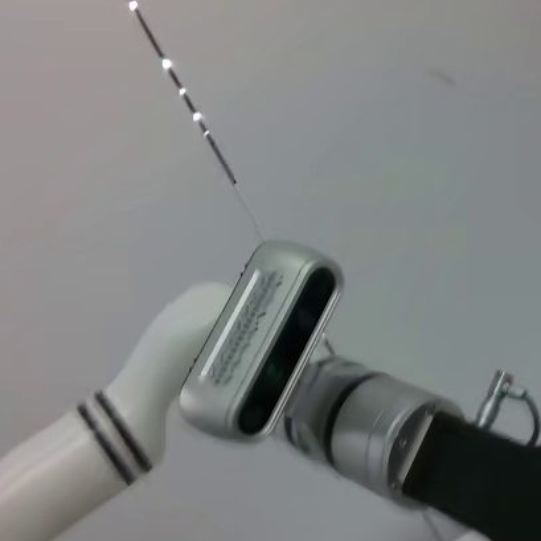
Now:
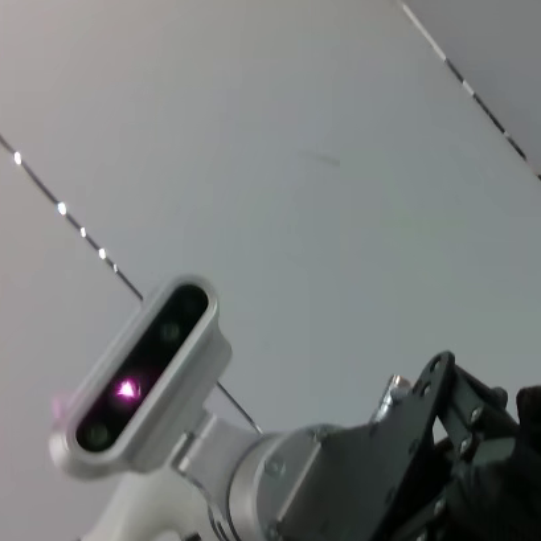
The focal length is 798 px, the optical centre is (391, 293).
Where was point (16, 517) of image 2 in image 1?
[80, 366]
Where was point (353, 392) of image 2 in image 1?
[416, 315]
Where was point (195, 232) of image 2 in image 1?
[293, 127]
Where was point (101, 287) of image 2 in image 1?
[194, 164]
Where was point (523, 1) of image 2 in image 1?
out of view
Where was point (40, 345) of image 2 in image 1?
[128, 209]
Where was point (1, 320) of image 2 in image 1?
[96, 177]
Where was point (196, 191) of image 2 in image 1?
[302, 85]
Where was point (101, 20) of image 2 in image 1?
out of view
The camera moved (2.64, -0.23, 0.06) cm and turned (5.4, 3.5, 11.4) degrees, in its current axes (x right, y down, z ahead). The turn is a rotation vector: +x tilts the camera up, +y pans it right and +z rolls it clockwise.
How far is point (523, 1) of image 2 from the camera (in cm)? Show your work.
Same point in image 1: out of view, so can't triangulate
Estimated depth ≈ 69.3 cm
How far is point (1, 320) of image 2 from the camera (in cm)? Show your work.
Same point in image 1: (96, 177)
Lens distortion: too large to triangulate
Estimated depth ≈ 77.5 cm
